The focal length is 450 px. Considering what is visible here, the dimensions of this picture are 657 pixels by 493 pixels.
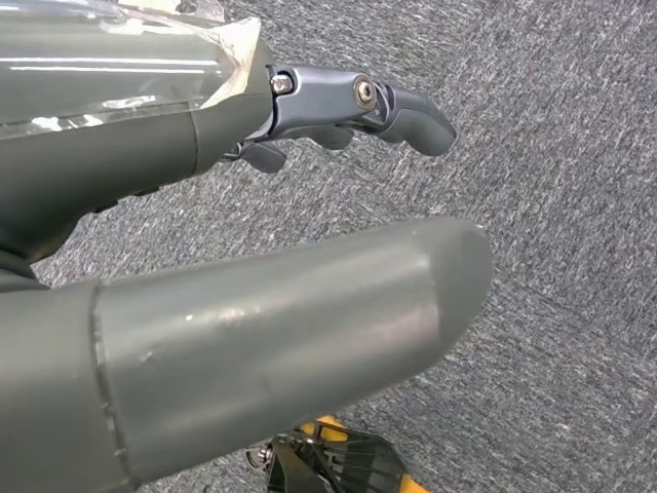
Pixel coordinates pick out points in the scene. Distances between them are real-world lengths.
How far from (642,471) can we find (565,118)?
0.327m

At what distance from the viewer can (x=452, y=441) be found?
40.5 centimetres

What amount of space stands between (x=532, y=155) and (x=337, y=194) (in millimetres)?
193

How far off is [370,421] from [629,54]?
0.431m

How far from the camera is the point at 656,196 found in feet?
1.309

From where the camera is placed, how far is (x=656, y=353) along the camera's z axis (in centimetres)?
38.4

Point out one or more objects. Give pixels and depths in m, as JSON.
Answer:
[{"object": "dark grey carpet floor", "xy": [623, 205], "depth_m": 0.403}]

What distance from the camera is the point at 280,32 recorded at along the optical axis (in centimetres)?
48.5

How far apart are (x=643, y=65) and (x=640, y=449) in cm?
35.5

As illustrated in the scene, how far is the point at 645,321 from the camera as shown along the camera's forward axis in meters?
0.388

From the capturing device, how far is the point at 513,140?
1.403 ft

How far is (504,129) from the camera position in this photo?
1.412 ft

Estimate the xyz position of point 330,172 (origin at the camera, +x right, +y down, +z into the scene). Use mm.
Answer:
(2, -76, 457)

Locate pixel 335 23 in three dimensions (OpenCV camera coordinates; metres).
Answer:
(0.007, -0.238, 0.474)

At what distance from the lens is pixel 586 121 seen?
41.7cm
